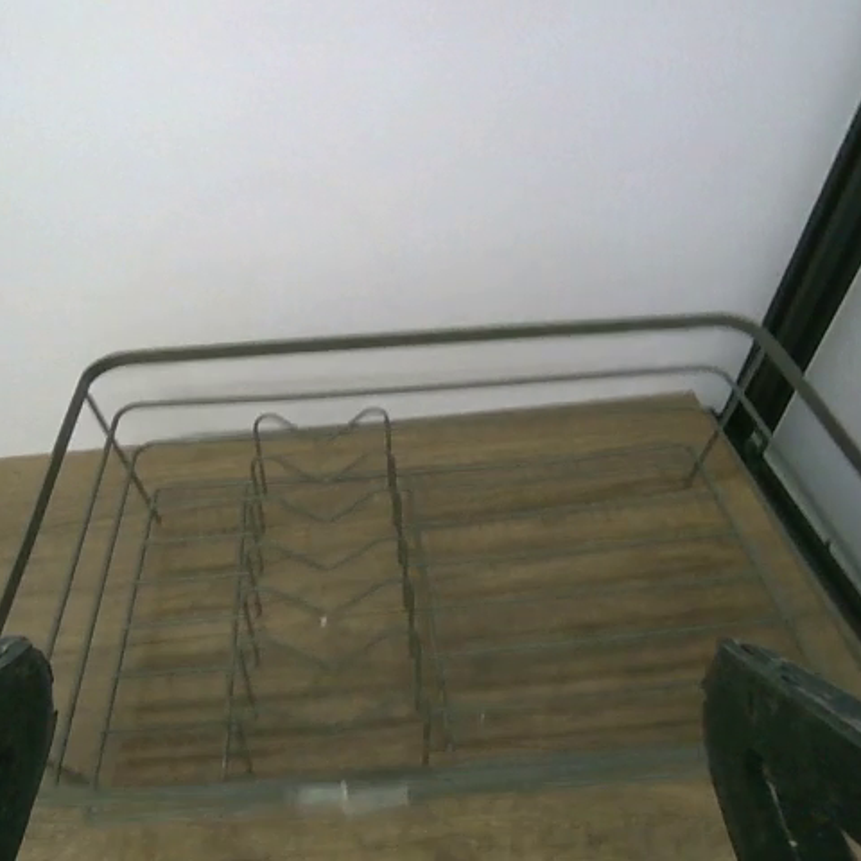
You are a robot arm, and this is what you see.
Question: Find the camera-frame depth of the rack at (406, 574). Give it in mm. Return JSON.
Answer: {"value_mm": 430}

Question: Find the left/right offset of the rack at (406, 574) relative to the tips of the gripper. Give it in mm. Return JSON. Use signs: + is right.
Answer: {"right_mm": 19}

